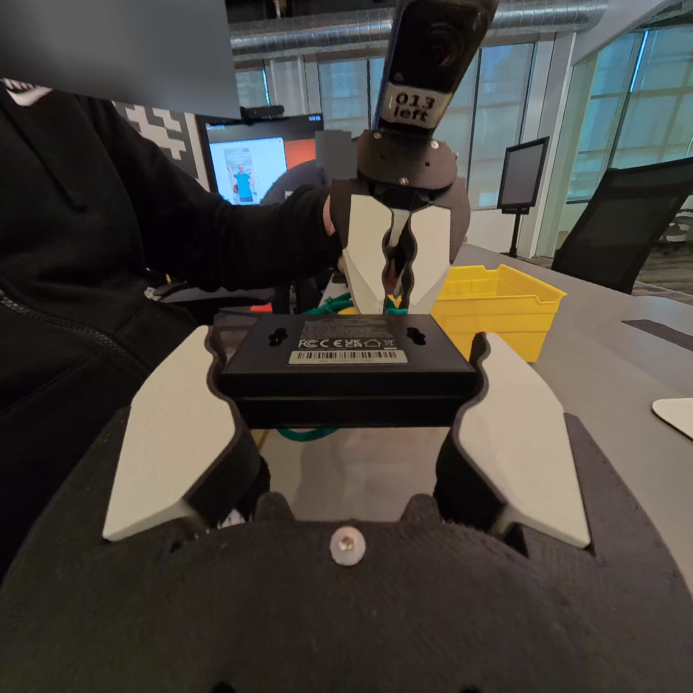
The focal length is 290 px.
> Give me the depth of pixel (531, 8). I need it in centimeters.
320.1cm, roughly.
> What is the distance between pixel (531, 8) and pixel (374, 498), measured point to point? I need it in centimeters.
I get 526.1cm.
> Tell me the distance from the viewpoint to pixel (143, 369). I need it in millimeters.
Close to 248mm.
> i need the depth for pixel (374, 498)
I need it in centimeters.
I'd estimate 23.6cm.
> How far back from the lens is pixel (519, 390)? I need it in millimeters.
88mm, roughly.
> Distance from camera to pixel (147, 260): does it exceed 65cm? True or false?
false
